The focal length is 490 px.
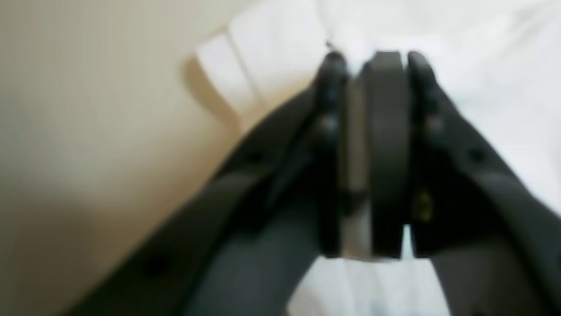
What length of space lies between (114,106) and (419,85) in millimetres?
174

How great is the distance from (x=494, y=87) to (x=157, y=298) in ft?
0.420

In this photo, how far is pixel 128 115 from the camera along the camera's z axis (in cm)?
23.8

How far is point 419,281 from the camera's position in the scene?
167mm

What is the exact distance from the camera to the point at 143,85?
231mm

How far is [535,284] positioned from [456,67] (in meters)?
0.111

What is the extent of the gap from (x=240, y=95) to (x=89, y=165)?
100mm

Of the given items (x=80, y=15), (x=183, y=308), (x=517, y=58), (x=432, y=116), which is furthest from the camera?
(x=80, y=15)

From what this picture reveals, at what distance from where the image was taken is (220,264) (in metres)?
0.070

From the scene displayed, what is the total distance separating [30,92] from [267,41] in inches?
5.57

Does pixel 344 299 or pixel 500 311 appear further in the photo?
pixel 344 299

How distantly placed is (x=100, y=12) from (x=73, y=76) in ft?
0.115

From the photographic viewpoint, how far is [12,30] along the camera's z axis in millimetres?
263

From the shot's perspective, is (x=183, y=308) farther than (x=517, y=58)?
No

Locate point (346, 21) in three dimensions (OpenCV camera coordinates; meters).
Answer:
(0.024, -0.050, 0.173)

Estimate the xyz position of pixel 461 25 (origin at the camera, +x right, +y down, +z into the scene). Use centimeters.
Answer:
(6.1, -4.5, 15.5)

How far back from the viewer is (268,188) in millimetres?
84

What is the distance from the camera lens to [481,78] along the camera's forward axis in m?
0.152

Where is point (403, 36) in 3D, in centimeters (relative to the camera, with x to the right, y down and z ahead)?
(4.3, -4.3, 16.4)

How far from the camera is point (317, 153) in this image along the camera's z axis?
9.4cm

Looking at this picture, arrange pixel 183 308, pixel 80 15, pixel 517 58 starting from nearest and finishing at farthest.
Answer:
pixel 183 308 < pixel 517 58 < pixel 80 15

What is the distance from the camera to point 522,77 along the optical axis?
0.478ft

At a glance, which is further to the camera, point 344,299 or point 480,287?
point 344,299
